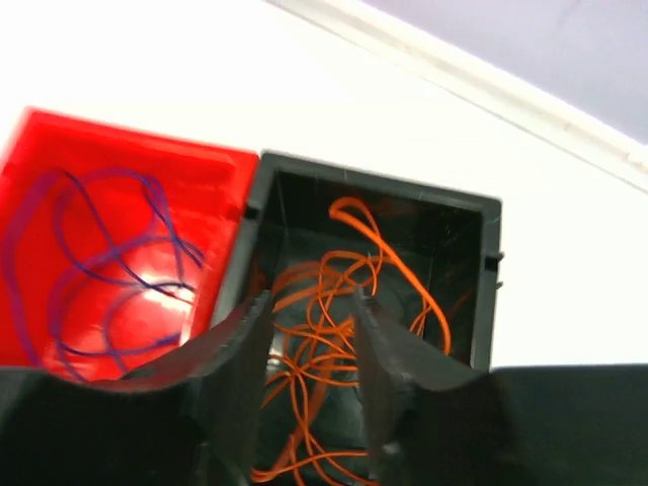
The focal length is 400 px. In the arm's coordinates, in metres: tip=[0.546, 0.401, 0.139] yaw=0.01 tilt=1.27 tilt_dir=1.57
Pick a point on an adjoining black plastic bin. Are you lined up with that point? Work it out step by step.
Adjoining black plastic bin: pixel (461, 253)
Going straight down, the gripper lands at: (312, 340)
Gap right in the picture ≈ 0.074 m
Gap up in the picture ≈ 0.034 m
Picture right, in the arm's axes = (cos(yaw), sin(yaw)) = (cos(0.01), sin(0.01)) = (1.000, 0.010)
Picture up, in the arm's axes = (-sin(yaw), cos(yaw)) = (-0.010, 1.000)
Move = gap right × picture right + gap up × picture up = 0.074 × (1.000, 0.010) + 0.034 × (-0.010, 1.000) = (0.074, 0.035) m
New position = tip + move = (0.546, 0.401) + (0.074, 0.035) = (0.620, 0.436) m
Length of the move = √(0.074² + 0.035²) = 0.082 m
Lined up (within 0.02 m)? 0.082 ≥ 0.02, so no
